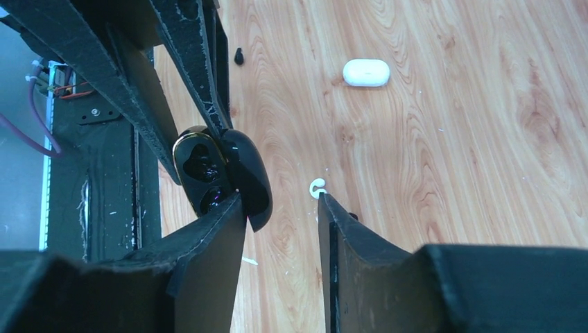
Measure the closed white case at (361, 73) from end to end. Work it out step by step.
Real span ≈ 6.9 cm
Edges: (342, 73), (390, 73)
Apparent span = 390 − 342 = 48 px
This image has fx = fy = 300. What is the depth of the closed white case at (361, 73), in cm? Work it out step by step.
Distance = focal length × real span ÷ apparent span = 300 × 6.9 ÷ 48 = 43.1 cm
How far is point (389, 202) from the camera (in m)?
0.402
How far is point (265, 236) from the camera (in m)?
0.397
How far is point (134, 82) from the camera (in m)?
0.123
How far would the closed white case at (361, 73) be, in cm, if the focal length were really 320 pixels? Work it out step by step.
Distance = focal length × real span ÷ apparent span = 320 × 6.9 ÷ 48 = 46.0 cm
